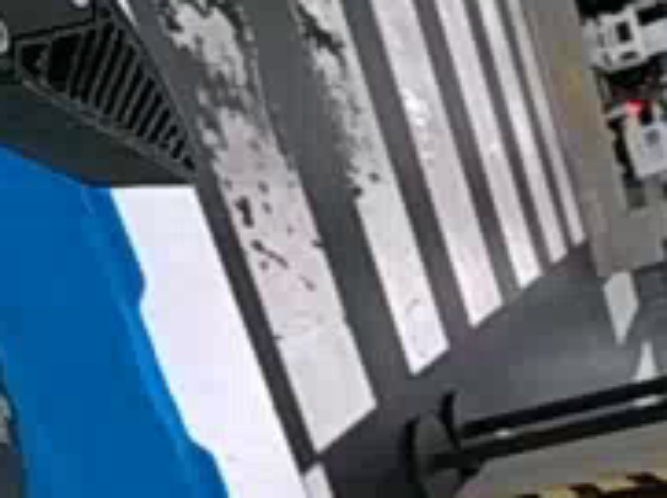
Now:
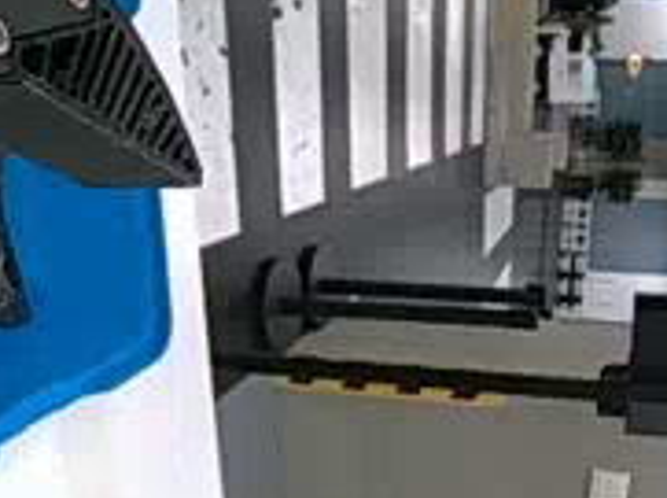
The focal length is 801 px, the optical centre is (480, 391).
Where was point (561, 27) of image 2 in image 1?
[628, 106]
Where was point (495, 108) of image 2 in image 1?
[588, 203]
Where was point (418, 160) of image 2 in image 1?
[528, 277]
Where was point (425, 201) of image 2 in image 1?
[546, 312]
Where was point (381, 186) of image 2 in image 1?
[499, 314]
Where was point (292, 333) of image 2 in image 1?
[453, 485]
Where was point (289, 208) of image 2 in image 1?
[416, 366]
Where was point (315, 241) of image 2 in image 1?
[449, 389]
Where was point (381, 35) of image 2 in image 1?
[459, 176]
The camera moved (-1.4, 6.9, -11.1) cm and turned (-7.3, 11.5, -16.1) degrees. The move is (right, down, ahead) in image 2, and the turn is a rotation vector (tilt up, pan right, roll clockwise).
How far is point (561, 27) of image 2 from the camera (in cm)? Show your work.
In image 1: (628, 106)
Lens distortion: small
Without the rotation = (628, 106) rotated by (7.3, -11.5, 16.1) degrees = (560, 28)
Parallax in x = 560 - 561 = -1 px, too small to triangulate
Estimated depth ≈ 890.5 cm
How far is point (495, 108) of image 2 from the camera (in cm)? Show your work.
In image 1: (588, 203)
Lens distortion: small
Without the rotation = (588, 203) rotated by (7.3, -11.5, 16.1) degrees = (493, 112)
Parallax in y = 112 - 108 = 4 px, too small to triangulate
Estimated depth ≈ 683.7 cm
